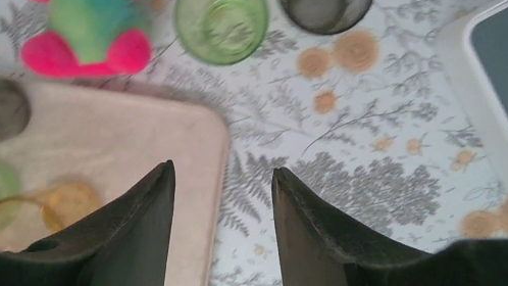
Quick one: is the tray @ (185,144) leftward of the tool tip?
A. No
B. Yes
B
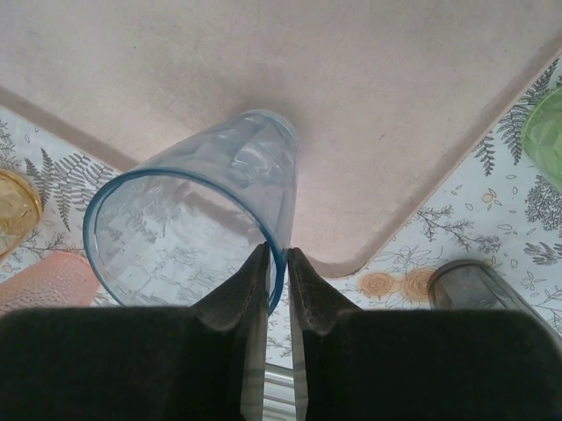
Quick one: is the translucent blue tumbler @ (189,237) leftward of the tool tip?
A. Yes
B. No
A
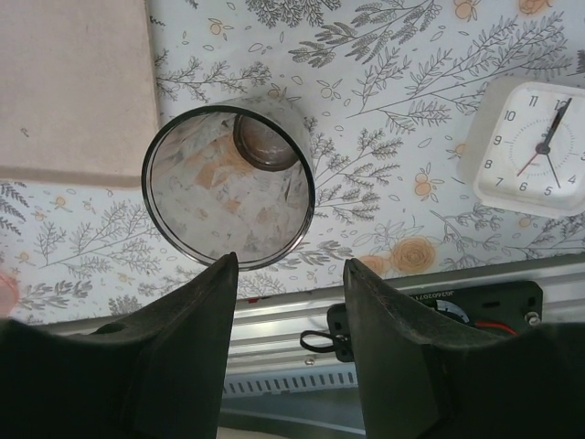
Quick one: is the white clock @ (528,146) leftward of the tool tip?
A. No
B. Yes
A
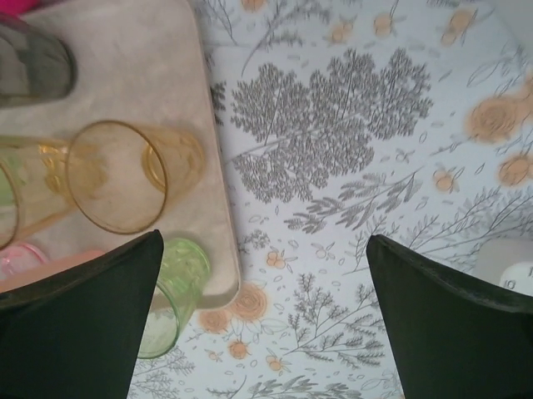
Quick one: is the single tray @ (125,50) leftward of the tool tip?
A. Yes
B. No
A
